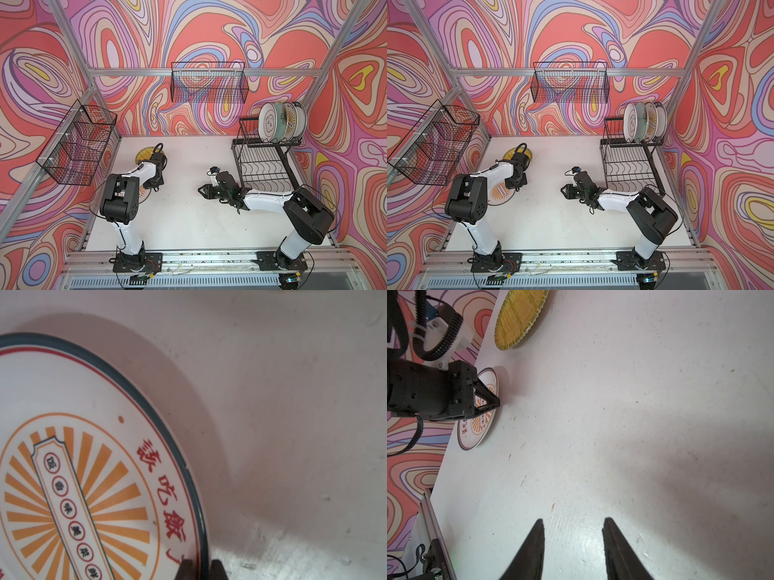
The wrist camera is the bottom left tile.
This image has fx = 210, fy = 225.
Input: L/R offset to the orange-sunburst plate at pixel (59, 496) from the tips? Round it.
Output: Left 8 cm
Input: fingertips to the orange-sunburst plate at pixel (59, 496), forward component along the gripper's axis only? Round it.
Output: 3 cm
